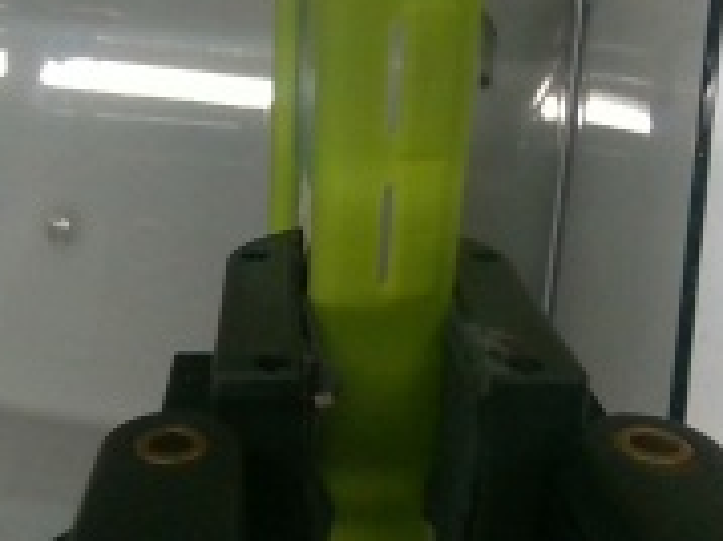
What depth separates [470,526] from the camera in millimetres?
80

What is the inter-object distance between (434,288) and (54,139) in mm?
149

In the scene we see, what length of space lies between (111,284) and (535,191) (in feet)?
0.325

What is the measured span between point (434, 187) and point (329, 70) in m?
0.015

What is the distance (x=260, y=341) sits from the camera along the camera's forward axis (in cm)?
8.1

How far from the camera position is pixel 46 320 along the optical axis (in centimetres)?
20.2

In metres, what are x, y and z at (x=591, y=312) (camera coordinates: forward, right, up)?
(0.195, 0.049, -0.009)

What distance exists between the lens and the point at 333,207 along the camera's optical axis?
0.277 feet

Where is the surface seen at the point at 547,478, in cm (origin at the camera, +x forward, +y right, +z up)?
(7.9, 1.6, -1.8)

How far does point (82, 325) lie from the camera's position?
20.1cm

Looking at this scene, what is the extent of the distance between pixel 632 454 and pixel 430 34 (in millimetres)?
40

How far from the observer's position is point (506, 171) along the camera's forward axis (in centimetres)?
19.9

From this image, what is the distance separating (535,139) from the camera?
0.200m

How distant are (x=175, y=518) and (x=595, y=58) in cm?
16.7

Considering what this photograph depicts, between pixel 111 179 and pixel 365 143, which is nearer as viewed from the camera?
pixel 365 143

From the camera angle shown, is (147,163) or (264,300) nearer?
(264,300)

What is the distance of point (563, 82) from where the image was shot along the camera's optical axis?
0.201 m

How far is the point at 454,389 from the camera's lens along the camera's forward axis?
0.279 ft

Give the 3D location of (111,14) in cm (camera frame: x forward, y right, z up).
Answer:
(21.0, -6.2, 6.3)
